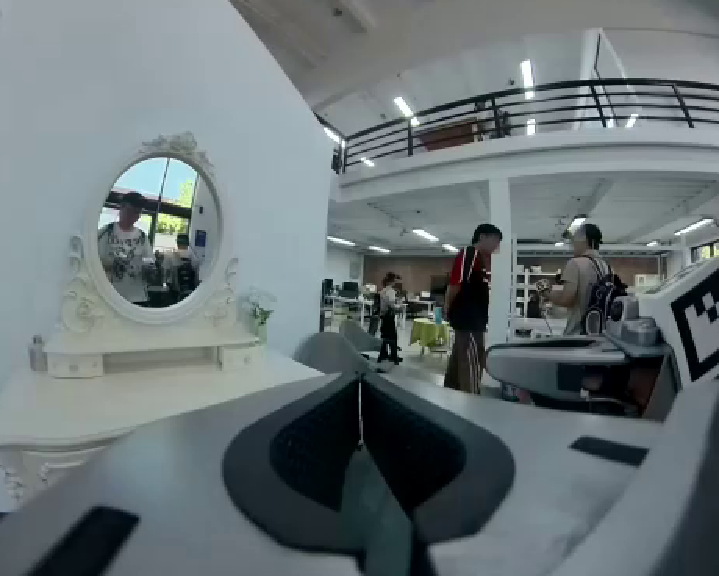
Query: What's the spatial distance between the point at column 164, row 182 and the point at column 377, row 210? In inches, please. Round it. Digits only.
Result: 151
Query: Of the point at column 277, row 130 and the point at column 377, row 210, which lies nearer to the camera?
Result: point at column 277, row 130
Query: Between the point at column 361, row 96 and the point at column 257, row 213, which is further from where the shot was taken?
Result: point at column 361, row 96
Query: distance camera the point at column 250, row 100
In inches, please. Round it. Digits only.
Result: 35
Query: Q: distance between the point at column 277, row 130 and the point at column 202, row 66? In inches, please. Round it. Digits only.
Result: 19
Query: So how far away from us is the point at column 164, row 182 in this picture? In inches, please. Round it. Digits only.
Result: 27
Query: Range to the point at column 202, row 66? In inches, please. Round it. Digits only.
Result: 25
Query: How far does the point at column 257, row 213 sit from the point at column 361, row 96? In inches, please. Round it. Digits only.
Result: 195
